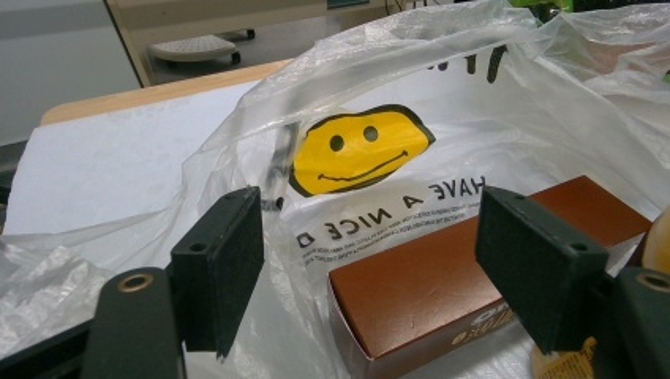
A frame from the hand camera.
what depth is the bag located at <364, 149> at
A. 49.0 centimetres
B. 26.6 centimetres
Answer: B
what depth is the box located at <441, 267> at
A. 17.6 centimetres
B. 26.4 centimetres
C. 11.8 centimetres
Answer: A
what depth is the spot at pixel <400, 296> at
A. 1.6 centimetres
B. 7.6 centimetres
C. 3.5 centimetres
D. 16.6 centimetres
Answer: D
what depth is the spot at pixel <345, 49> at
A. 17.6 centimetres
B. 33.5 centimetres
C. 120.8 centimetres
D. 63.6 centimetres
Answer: A
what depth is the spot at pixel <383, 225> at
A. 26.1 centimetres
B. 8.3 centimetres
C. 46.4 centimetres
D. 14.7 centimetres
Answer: A
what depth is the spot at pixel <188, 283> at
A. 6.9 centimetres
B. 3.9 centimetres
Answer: A
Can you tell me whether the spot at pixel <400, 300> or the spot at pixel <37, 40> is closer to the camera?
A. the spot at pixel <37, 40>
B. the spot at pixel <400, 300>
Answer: B
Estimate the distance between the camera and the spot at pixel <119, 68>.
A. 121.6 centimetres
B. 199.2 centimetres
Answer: A
